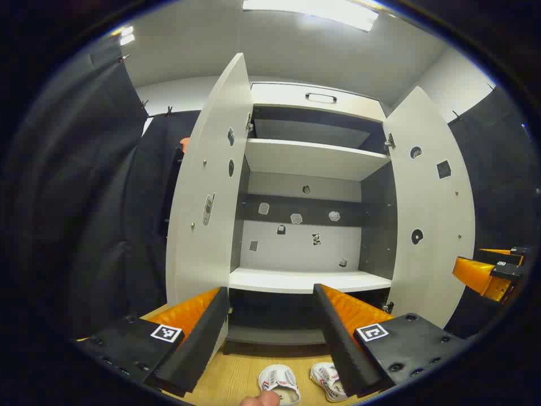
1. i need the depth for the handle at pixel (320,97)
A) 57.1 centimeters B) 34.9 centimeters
A)
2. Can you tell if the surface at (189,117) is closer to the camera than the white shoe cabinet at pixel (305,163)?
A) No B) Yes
A)
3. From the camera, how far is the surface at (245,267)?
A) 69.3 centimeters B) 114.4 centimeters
A)
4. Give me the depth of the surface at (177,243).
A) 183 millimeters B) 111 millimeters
A)
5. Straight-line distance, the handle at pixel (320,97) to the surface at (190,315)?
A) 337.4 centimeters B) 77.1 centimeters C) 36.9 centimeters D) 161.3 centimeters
B)
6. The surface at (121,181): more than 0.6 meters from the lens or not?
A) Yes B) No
A)
